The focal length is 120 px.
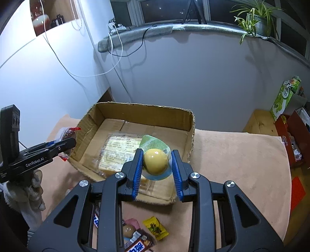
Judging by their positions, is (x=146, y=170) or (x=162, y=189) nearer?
(x=146, y=170)

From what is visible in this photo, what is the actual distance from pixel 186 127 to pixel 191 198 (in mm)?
196

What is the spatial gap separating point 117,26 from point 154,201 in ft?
2.911

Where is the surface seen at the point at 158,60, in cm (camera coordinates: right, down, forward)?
(1.5, -30.5, 54.2)

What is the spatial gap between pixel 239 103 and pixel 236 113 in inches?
3.20

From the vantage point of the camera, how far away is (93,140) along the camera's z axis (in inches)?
11.42

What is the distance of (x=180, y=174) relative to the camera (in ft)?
0.261

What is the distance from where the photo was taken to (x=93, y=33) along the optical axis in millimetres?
478

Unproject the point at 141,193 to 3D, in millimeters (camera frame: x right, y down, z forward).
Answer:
(-25, 127, 188)

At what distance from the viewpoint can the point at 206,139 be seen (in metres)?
0.242

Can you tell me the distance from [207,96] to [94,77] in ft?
2.186

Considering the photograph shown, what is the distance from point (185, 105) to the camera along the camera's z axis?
715 millimetres

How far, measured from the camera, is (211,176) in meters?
0.190

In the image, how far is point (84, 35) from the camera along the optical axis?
1.437 ft

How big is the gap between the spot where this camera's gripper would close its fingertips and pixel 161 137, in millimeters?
131

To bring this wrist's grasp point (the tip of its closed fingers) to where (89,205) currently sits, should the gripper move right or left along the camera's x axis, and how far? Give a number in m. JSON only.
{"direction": "left", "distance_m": 0.042}

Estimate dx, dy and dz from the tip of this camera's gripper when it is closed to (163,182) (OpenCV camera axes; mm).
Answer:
(13, 72, 68)

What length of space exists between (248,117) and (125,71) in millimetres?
836

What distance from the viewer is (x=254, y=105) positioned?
54.4 centimetres

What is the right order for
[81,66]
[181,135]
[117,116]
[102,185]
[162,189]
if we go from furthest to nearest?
[81,66]
[117,116]
[181,135]
[162,189]
[102,185]

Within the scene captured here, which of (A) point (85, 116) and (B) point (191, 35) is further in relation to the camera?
(B) point (191, 35)

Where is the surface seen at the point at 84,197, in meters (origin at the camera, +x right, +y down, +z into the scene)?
(-0.042, 0.044, 0.050)

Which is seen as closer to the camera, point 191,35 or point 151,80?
point 191,35

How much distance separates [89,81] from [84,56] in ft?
0.502

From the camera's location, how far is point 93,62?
0.569m

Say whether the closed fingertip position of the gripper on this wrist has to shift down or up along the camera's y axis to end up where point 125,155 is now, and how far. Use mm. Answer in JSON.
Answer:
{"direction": "down", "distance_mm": 23}

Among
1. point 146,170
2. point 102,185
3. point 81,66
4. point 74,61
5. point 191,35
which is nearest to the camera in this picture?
point 102,185
